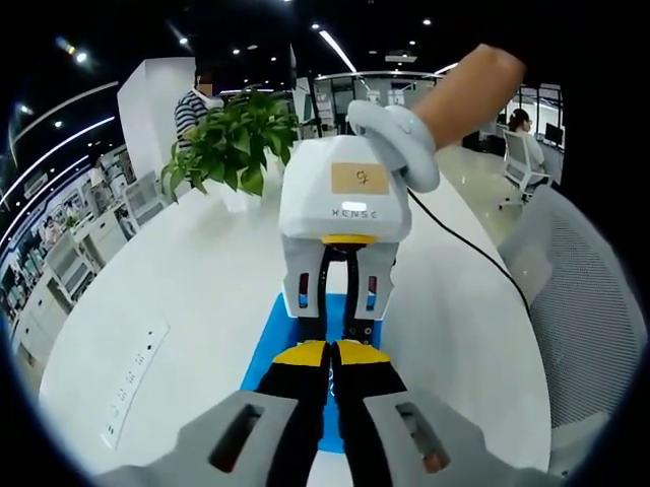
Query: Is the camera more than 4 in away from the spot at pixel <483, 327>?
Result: yes
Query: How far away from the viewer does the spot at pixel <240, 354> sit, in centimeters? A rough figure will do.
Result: approximately 24 cm
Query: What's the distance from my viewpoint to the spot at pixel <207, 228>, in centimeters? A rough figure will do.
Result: approximately 54 cm
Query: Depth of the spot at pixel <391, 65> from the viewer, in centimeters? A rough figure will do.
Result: approximately 407 cm
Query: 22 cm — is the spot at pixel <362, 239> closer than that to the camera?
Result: yes
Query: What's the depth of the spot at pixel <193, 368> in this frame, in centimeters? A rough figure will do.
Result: approximately 21 cm
